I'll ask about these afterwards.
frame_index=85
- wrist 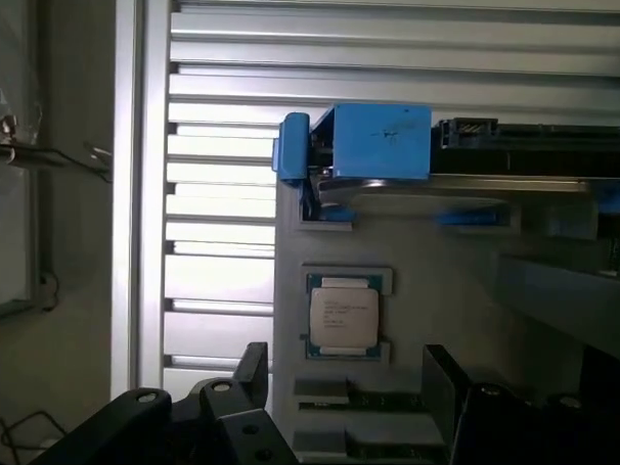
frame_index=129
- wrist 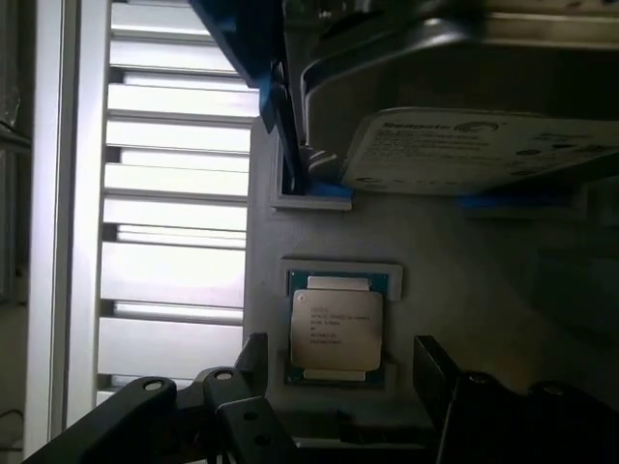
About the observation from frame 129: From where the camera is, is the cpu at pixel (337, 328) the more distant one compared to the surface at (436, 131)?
yes
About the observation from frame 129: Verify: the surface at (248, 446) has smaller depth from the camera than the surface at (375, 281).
yes
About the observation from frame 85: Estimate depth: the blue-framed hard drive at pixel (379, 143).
It's 10.7 cm away.
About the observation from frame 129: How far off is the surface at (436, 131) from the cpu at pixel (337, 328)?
Straight line: 11.6 cm.
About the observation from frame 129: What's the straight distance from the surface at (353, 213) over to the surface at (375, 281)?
Roughly 3.5 cm.
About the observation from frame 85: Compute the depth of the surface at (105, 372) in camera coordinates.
Somewhere near 111.6 cm.
